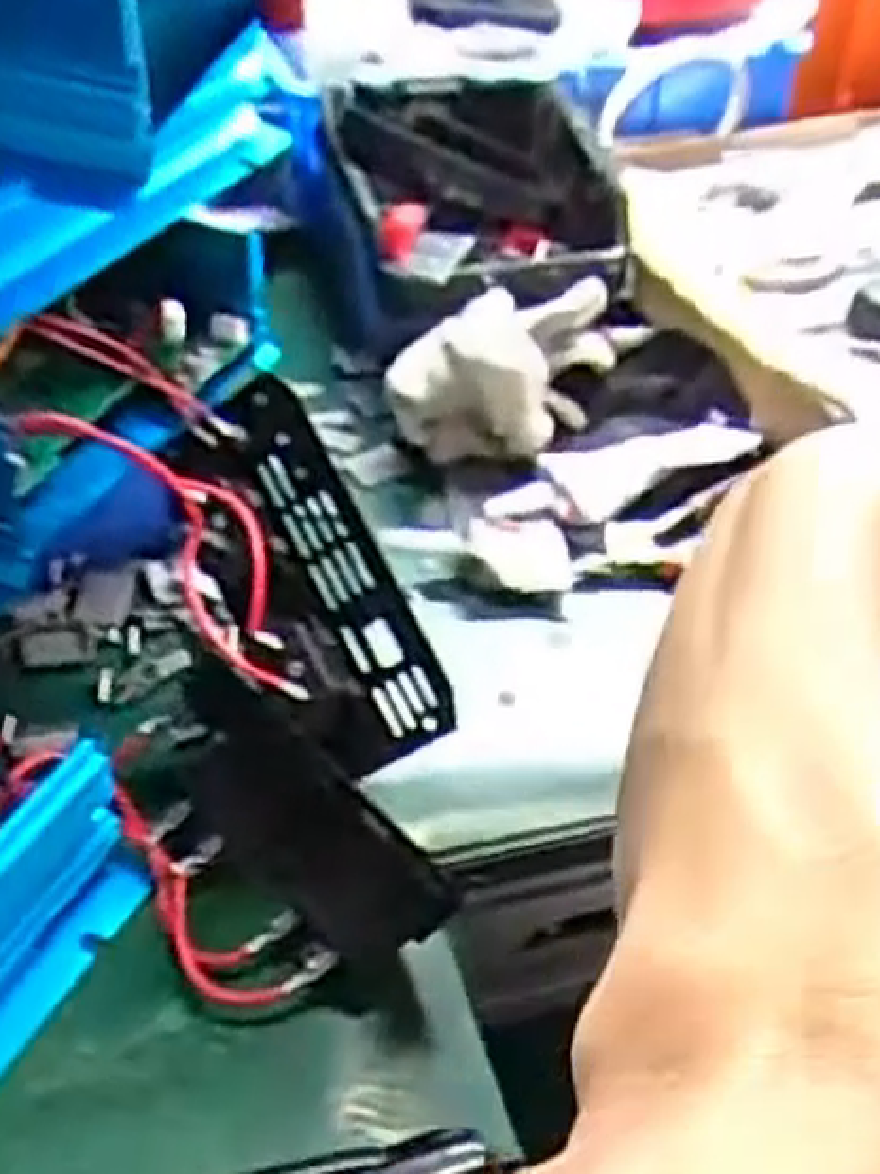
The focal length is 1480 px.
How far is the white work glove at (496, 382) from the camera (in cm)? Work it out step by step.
Edges: (399, 432), (608, 290)
Real span ≈ 10.7 cm
Span in pixels = sqrt((608 - 399)^2 + (432 - 290)^2) = 253 px
Distance = focal length * real span / span in pixels = 1480 * 10.7 / 253 = 62.6 cm
